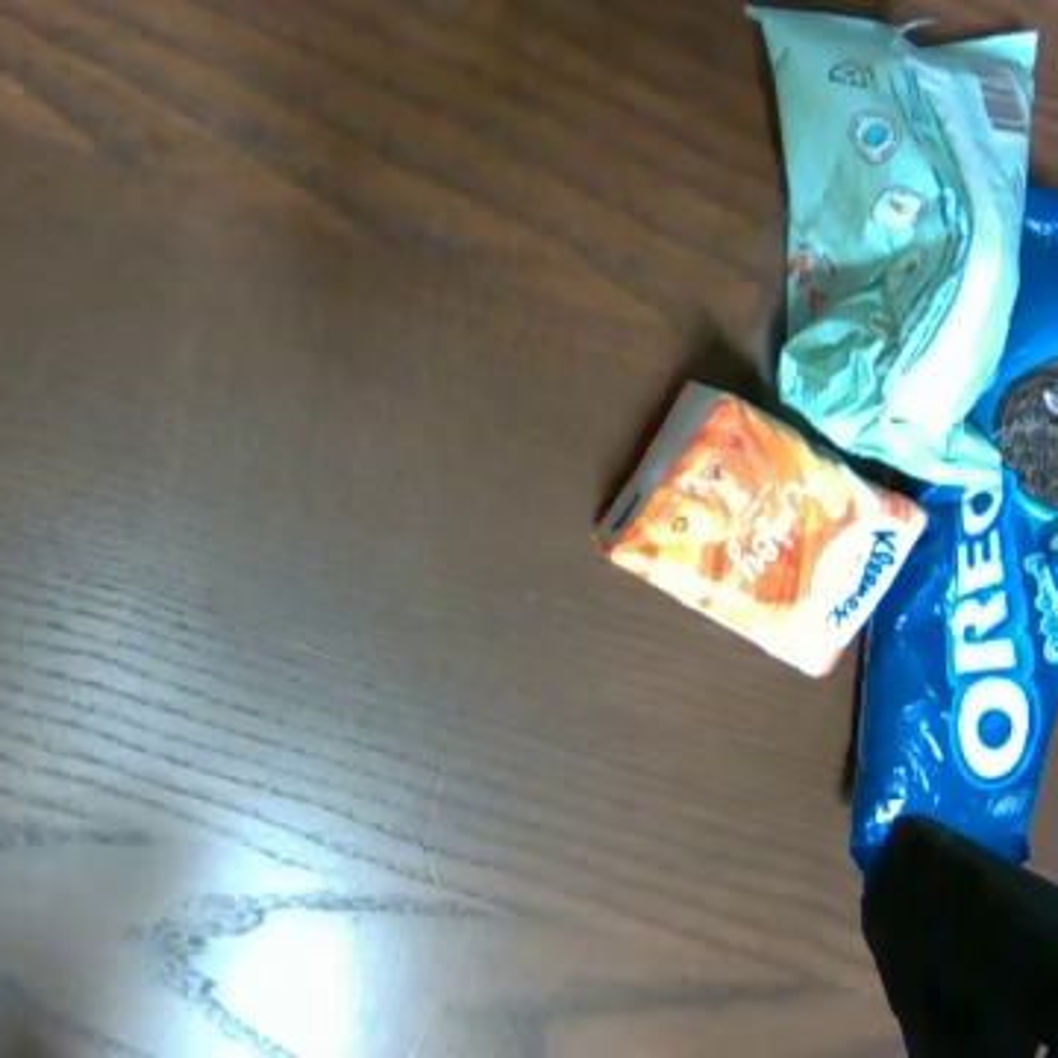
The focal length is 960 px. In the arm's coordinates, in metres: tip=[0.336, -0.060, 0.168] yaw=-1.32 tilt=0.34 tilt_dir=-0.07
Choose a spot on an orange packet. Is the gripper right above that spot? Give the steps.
Orange packet: pixel (747, 527)
Spot straight below the gripper: (336, 563)
Error right in the image ≈ 0.105 m
Error up in the image ≈ 0.014 m
Image right, in the arm's axes = (cos(yaw), sin(yaw)) = (cos(-1.32), sin(-1.32)) = (0.248, -0.969)
Image up, in the arm's axes = (-sin(yaw), cos(yaw)) = (0.969, 0.248)
Move = error right * image right + error up * image up = 0.105 * (0.248, -0.969) + 0.014 * (0.969, 0.248) = (0.040, -0.098) m
Target = tip + move = (0.336, -0.060) + (0.040, -0.098) = (0.376, -0.158) m
Distance to move = sqrt(0.040^2 + (-0.098)^2) = 0.106 m
Lined up (within 0.02 m)? 0.106 >= 0.02, so no
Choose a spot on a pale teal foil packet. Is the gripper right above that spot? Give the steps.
Pale teal foil packet: pixel (906, 116)
Spot straight below the gripper: (336, 563)
Error right in the image ≈ 0.136 m
Error up in the image ≈ 0.116 m
Image right, in the arm's axes = (cos(yaw), sin(yaw)) = (cos(-1.32), sin(-1.32)) = (0.248, -0.969)
Image up, in the arm's axes = (-sin(yaw), cos(yaw)) = (0.969, 0.248)
Move = error right * image right + error up * image up = 0.136 * (0.248, -0.969) + 0.116 * (0.969, 0.248) = (0.146, -0.103) m
Target = tip + move = (0.336, -0.060) + (0.146, -0.103) = (0.482, -0.163) m
Distance to move = sqrt(0.146^2 + (-0.103)^2) = 0.179 m
Lined up (within 0.02 m)? 0.179 >= 0.02, so no
